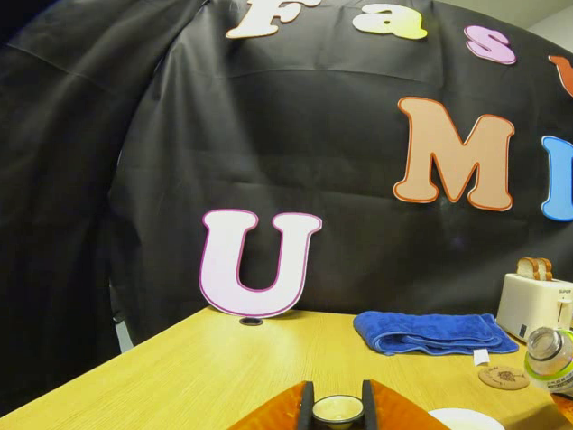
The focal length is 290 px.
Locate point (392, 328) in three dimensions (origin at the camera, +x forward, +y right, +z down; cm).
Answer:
(48.1, 19.7, 24.2)

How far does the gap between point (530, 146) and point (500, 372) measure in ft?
2.34

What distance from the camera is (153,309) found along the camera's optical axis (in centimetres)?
67.8

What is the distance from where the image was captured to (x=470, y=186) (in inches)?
24.91

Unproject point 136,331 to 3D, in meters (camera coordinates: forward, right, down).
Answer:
(0.668, -0.433, 0.339)

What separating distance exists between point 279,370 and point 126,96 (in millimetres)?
806

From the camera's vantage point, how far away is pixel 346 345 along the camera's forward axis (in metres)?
0.47

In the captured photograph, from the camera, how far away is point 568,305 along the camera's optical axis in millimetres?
349

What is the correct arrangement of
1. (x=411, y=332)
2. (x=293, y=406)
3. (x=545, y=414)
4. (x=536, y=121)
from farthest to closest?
1. (x=536, y=121)
2. (x=411, y=332)
3. (x=545, y=414)
4. (x=293, y=406)

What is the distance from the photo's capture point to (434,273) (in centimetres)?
64.0

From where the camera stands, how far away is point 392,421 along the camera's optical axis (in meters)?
0.09

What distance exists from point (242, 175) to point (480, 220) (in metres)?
0.63

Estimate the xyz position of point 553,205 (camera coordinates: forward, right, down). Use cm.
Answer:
(56.6, 74.5, -7.2)

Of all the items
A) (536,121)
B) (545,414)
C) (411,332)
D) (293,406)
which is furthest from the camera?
(536,121)

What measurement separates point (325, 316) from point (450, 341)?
1.049 ft

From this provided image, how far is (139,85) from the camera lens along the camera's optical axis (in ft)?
2.17

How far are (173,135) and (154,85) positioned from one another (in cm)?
19.8

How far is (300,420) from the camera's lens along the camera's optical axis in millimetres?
96

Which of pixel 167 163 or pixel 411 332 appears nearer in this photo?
pixel 411 332

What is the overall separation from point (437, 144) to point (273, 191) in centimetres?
43.6

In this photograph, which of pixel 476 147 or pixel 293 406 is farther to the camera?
pixel 476 147

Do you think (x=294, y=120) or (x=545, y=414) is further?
(x=294, y=120)

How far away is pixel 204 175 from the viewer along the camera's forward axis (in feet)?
2.44
